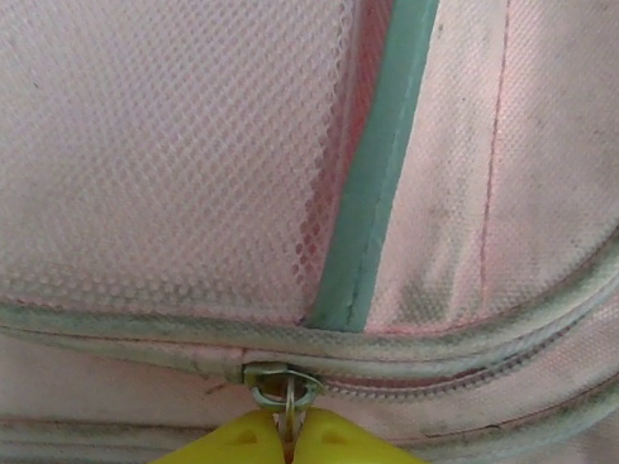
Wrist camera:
I want to know how far point (122, 143) is from the camera. [cm] Answer in JSON. Answer: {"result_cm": 8.6}
Compute the depth of point (393, 326) in camera coordinates. [cm] Answer in JSON. Answer: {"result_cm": 8.5}
How far is point (304, 230) from where the picture was taken? [cm] Answer in JSON. Answer: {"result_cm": 8.2}
Could you estimate how far point (220, 76) is from the camera? [cm] Answer in JSON. Answer: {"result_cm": 8.7}
distance from camera to point (351, 63)? [cm] Answer in JSON. Answer: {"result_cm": 8.4}
What's the distance from my viewpoint to point (63, 172)? [cm] Answer in JSON. Answer: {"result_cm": 8.6}
Measure the straight-line distance from point (122, 143) to point (304, 230). [cm] Answer in JSON. Answer: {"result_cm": 3.5}
